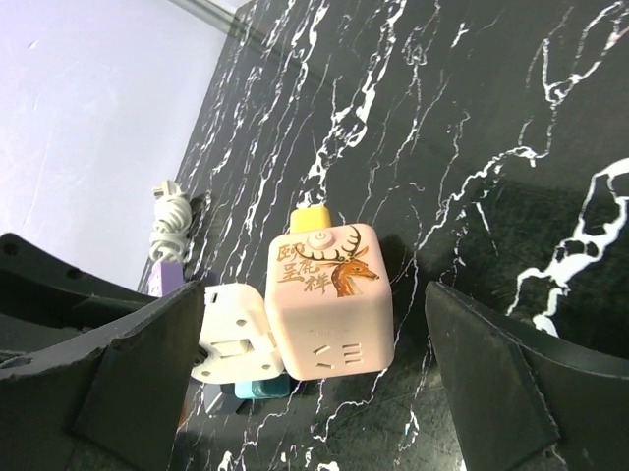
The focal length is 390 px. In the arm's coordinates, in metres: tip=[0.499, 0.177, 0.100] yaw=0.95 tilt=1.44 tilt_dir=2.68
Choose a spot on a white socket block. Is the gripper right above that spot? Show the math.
White socket block: at (237, 339)
Spot straight below the gripper: (359, 302)
Offset right in the image ≈ -0.064 m
Offset up in the image ≈ -0.007 m
Image right, in the arm's axes = (cos(yaw), sin(yaw)) = (cos(0.95), sin(0.95)) = (0.582, 0.813)
Image up, in the arm's axes = (-sin(yaw), cos(yaw)) = (-0.813, 0.582)
Move = offset right × image right + offset up × image up = -0.064 × (0.582, 0.813) + (-0.007) × (-0.813, 0.582) = (-0.032, -0.056) m
Goal = tip + move = (0.499, 0.177) + (-0.032, -0.056) = (0.467, 0.121) m
Distance to move = √((-0.032)² + (-0.056)²) = 0.064 m
Lined up (within 0.02 m)? 0.064 ≥ 0.02, so no
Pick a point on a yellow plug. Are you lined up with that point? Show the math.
Yellow plug: at (313, 218)
Spot straight below the gripper: (359, 302)
Offset right in the image ≈ -0.050 m
Offset up in the image ≈ 0.071 m
Image right, in the arm's axes = (cos(yaw), sin(yaw)) = (cos(0.95), sin(0.95)) = (0.582, 0.813)
Image up, in the arm's axes = (-sin(yaw), cos(yaw)) = (-0.813, 0.582)
Move = offset right × image right + offset up × image up = -0.050 × (0.582, 0.813) + 0.071 × (-0.813, 0.582) = (-0.087, 0.001) m
Goal = tip + move = (0.499, 0.177) + (-0.087, 0.001) = (0.412, 0.178) m
Distance to move = √((-0.087)² + 0.001²) = 0.087 m
Lined up (within 0.02 m)? 0.087 ≥ 0.02, so no
